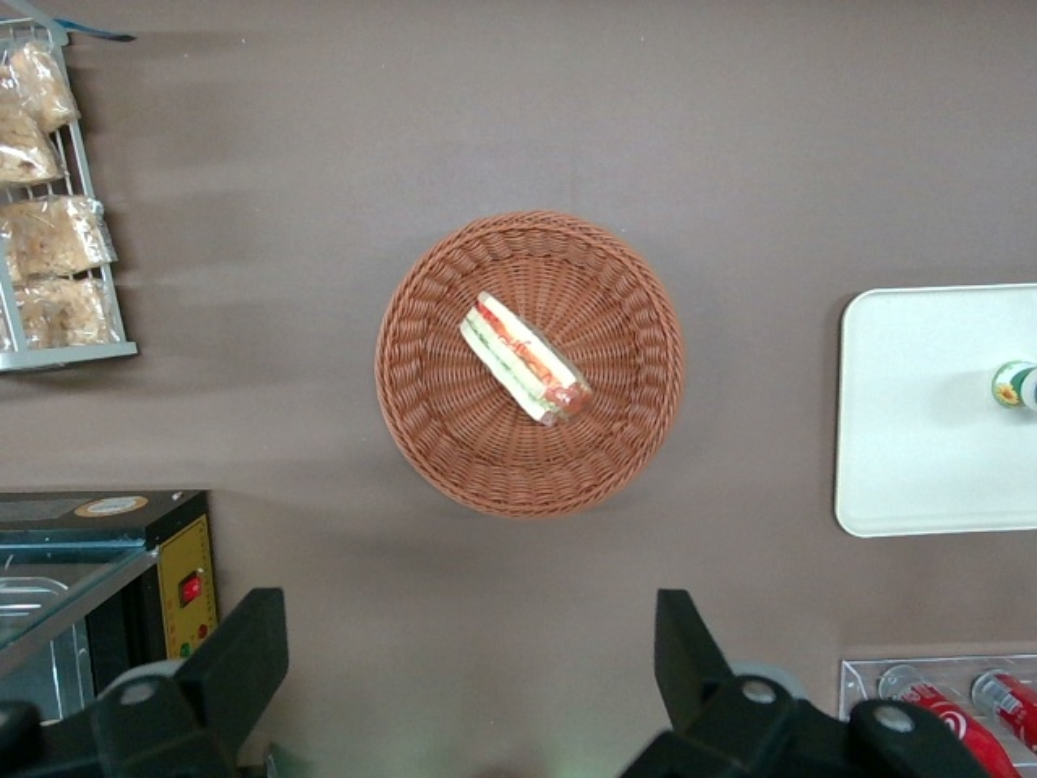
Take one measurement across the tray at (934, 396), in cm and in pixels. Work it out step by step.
Physical span ≈ 25.6 cm
Edge pixels: (934, 287), (934, 534)
Apparent span = 534 - 287 = 247 px
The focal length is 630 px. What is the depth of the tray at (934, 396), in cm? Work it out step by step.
Distance from the camera = focal length · physical span / apparent span = 630 · 25.6 / 247 = 65.3 cm
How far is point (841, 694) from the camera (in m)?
0.716
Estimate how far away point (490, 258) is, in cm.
58.1
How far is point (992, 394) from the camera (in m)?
0.633
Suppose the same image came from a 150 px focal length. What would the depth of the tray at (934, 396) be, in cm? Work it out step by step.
Distance from the camera = focal length · physical span / apparent span = 150 · 25.6 / 247 = 15.5 cm
